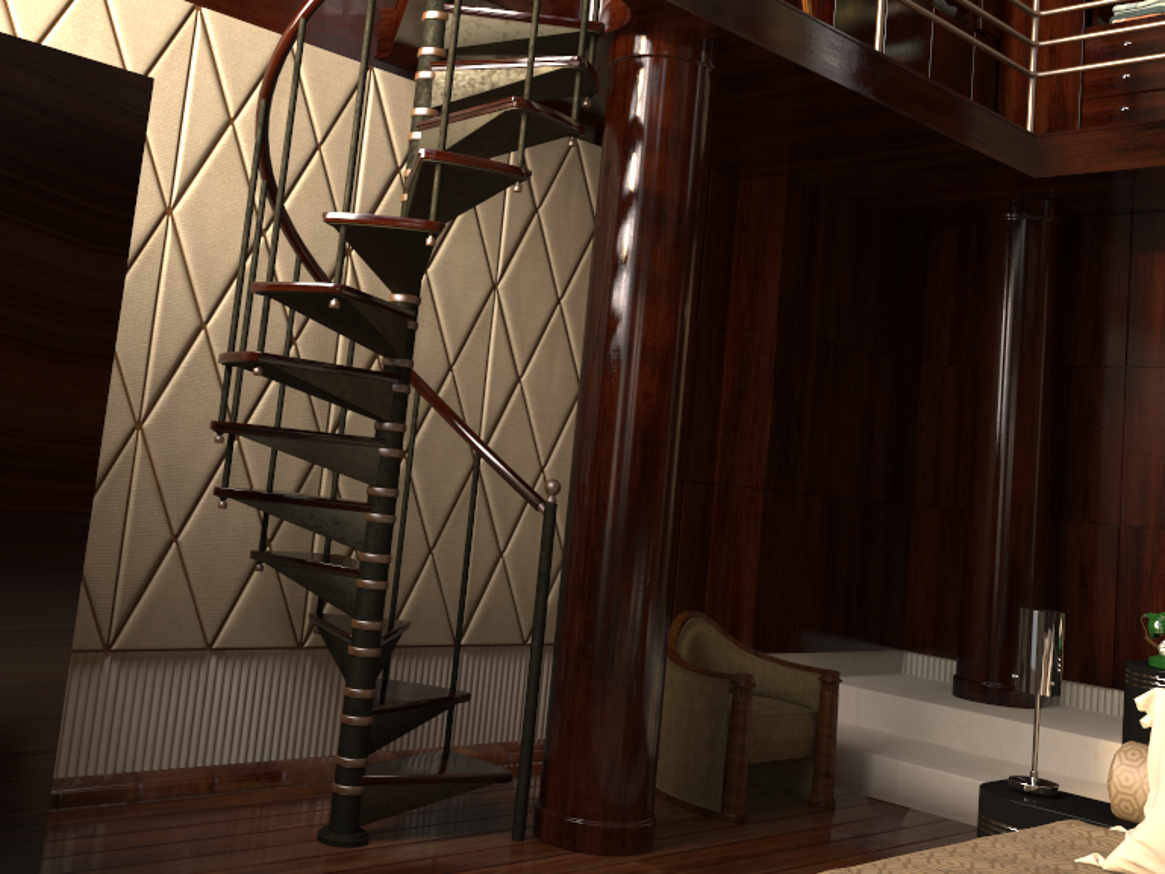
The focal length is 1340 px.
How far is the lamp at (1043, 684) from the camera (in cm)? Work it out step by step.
Edges: (1039, 609), (1033, 793)
True size ≈ 40.9 cm
Size in pixels = √((1039 − 1033)² + (793 − 609)²) = 184 px
Depth = focal length × true size / size in pixels = 1340 × 40.9 / 184 = 297.9 cm
